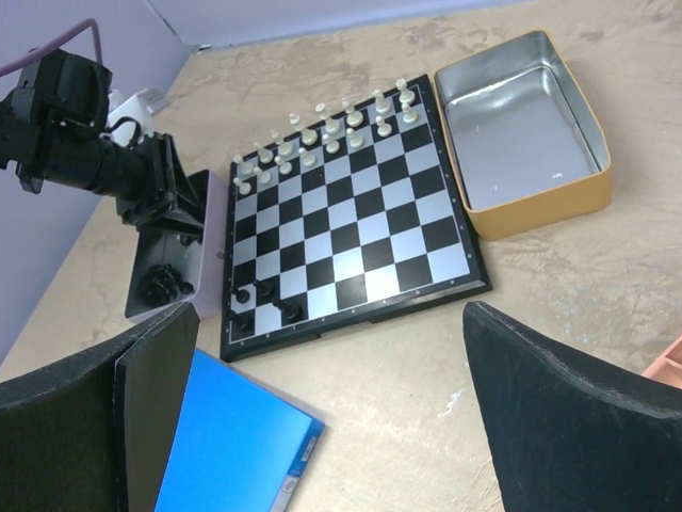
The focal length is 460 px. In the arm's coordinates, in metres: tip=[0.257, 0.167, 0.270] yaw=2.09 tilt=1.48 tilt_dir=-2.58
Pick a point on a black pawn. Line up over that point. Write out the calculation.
Black pawn: at (292, 309)
Going straight down, the gripper lands at: (493, 451)
Error right in the image ≈ -0.165 m
Error up in the image ≈ 0.146 m
Image right, in the arm's axes = (cos(yaw), sin(yaw)) = (cos(2.09), sin(2.09)) = (-0.496, 0.868)
Image up, in the arm's axes = (-sin(yaw), cos(yaw)) = (-0.868, -0.496)
Move = error right * image right + error up * image up = -0.165 * (-0.496, 0.868) + 0.146 * (-0.868, -0.496) = (-0.045, -0.216) m
Goal = tip + move = (0.257, 0.167) + (-0.045, -0.216) = (0.212, -0.049) m
Distance to move = sqrt((-0.045)^2 + (-0.216)^2) = 0.221 m
Lined up to begin with (within 0.02 m)? 0.221 >= 0.02, so no
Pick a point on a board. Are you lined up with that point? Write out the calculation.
Board: at (352, 234)
Going straight down, the gripper lands at: (493, 451)
Error right in the image ≈ -0.097 m
Error up in the image ≈ 0.215 m
Image right, in the arm's axes = (cos(yaw), sin(yaw)) = (cos(2.09), sin(2.09)) = (-0.496, 0.868)
Image up, in the arm's axes = (-sin(yaw), cos(yaw)) = (-0.868, -0.496)
Move = error right * image right + error up * image up = -0.097 * (-0.496, 0.868) + 0.215 * (-0.868, -0.496) = (-0.139, -0.191) m
Goal = tip + move = (0.257, 0.167) + (-0.139, -0.191) = (0.118, -0.024) m
Distance to move = sqrt((-0.139)^2 + (-0.191)^2) = 0.236 m
Lined up (within 0.02 m)? 0.236 >= 0.02, so no
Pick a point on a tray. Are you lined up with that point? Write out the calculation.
Tray: at (526, 146)
Going straight down, the gripper lands at: (493, 451)
Error right in the image ≈ 0.085 m
Error up in the image ≈ 0.267 m
Image right, in the arm's axes = (cos(yaw), sin(yaw)) = (cos(2.09), sin(2.09)) = (-0.496, 0.868)
Image up, in the arm's axes = (-sin(yaw), cos(yaw)) = (-0.868, -0.496)
Move = error right * image right + error up * image up = 0.085 * (-0.496, 0.868) + 0.267 * (-0.868, -0.496) = (-0.274, -0.059) m
Goal = tip + move = (0.257, 0.167) + (-0.274, -0.059) = (-0.017, 0.108) m
Distance to move = sqrt((-0.274)^2 + (-0.059)^2) = 0.280 m
Lined up (within 0.02 m)? 0.280 >= 0.02, so no
